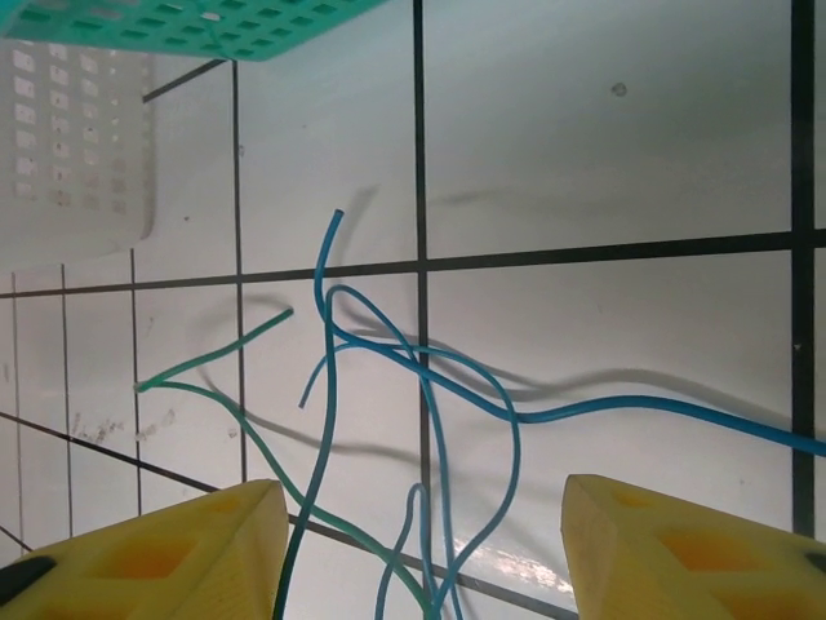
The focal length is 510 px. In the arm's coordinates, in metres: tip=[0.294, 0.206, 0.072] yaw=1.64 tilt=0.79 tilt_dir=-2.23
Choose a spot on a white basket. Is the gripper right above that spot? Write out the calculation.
White basket: pixel (75, 193)
Spot straight below the gripper: (554, 442)
Error right in the image ≈ -0.199 m
Error up in the image ≈ 0.096 m
Image right, in the arm's axes = (cos(yaw), sin(yaw)) = (cos(1.64), sin(1.64)) = (-0.069, 0.998)
Image up, in the arm's axes = (-sin(yaw), cos(yaw)) = (-0.998, -0.069)
Move = error right × image right + error up × image up = -0.199 × (-0.069, 0.998) + 0.096 × (-0.998, -0.069) = (-0.082, -0.205) m
New position = tip + move = (0.294, 0.206) + (-0.082, -0.205) = (0.212, 0.001) m
Distance to move = √((-0.082)² + (-0.205)²) = 0.221 m
Lined up (within 0.02 m)? 0.221 ≥ 0.02, so no
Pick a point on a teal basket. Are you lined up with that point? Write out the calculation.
Teal basket: pixel (213, 29)
Spot straight below the gripper: (554, 442)
Error right in the image ≈ -0.090 m
Error up in the image ≈ 0.130 m
Image right, in the arm's axes = (cos(yaw), sin(yaw)) = (cos(1.64), sin(1.64)) = (-0.069, 0.998)
Image up, in the arm's axes = (-sin(yaw), cos(yaw)) = (-0.998, -0.069)
Move = error right × image right + error up × image up = -0.090 × (-0.069, 0.998) + 0.130 × (-0.998, -0.069) = (-0.124, -0.099) m
New position = tip + move = (0.294, 0.206) + (-0.124, -0.099) = (0.170, 0.107) m
Distance to move = √((-0.124)² + (-0.099)²) = 0.159 m
Lined up (within 0.02 m)? 0.159 ≥ 0.02, so no
